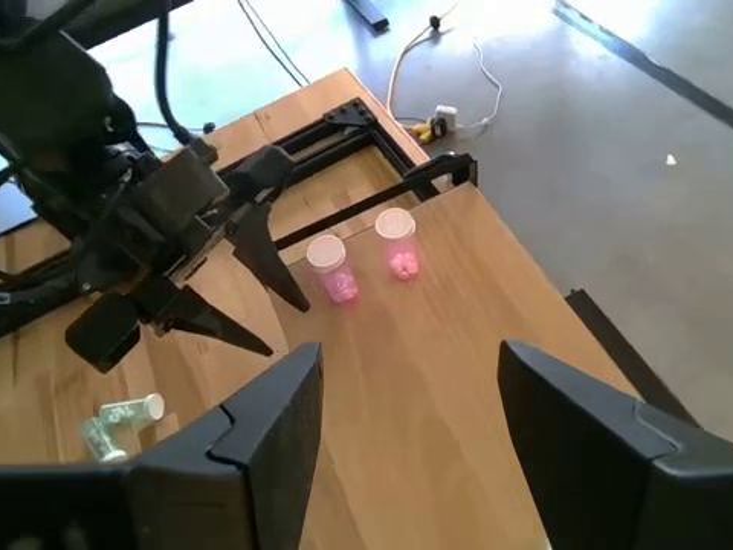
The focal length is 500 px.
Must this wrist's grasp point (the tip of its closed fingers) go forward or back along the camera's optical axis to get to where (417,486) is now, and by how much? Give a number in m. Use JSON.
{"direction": "forward", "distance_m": 0.199}

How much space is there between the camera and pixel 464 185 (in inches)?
16.54

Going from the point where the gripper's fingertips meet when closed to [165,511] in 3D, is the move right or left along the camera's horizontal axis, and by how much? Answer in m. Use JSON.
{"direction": "left", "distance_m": 0.028}

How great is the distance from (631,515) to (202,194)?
286mm

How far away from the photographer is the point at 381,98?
2.09 meters

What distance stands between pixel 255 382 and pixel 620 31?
2.41 meters

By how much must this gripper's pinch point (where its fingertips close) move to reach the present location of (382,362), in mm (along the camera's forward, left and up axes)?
(245, 0, -44)

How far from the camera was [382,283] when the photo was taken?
38.8 centimetres

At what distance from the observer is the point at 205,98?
2286 mm

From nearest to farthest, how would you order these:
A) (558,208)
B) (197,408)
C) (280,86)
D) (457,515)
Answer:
1. (457,515)
2. (197,408)
3. (558,208)
4. (280,86)

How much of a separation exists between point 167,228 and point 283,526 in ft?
0.83

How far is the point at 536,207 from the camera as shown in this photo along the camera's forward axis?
1.63 meters

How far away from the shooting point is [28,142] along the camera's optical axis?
0.26 meters

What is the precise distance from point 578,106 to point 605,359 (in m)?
1.77

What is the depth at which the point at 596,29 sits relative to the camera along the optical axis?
203.5 cm

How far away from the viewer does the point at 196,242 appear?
31.6 centimetres

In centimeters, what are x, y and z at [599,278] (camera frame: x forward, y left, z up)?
(145.0, -68.6, -1.1)

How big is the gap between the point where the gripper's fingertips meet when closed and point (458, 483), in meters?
0.23

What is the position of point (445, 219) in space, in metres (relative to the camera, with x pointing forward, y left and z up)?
(0.408, -0.065, 0.046)

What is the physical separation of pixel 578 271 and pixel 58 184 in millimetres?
1432

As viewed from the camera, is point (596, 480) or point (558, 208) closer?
point (596, 480)

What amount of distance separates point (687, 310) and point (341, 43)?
1853 millimetres

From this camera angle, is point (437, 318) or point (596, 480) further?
point (437, 318)

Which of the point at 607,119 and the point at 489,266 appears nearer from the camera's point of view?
the point at 489,266

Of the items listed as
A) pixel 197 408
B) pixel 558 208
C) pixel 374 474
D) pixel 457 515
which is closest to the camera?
pixel 457 515

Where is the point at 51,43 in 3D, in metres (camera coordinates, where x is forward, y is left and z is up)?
(0.253, 0.162, 0.119)

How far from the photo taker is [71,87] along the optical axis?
0.853 feet
